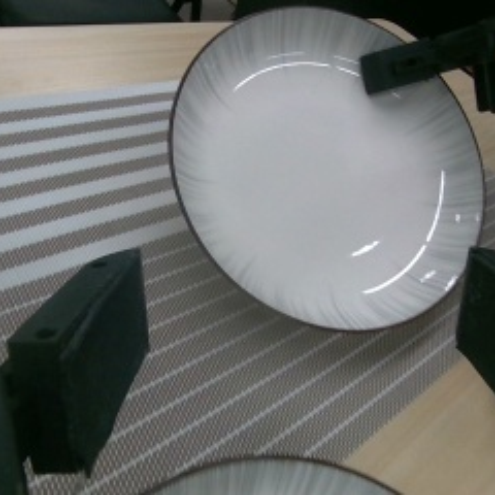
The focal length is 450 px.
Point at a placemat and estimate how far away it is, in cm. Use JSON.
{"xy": [17, 184], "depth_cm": 25.6}
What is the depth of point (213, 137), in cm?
23.9
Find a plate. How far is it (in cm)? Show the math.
Location: (328, 178)
Edges: (202, 51), (451, 289)
Size in the image = sqrt((451 - 202)^2 + (289 - 51)^2) = 344 px
Actual size: about 18.8 cm
Distance = focal length * actual size / size in the image = 450 * 18.8 / 344 = 24.6 cm
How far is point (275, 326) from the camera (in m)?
0.24
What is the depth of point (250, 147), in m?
0.25
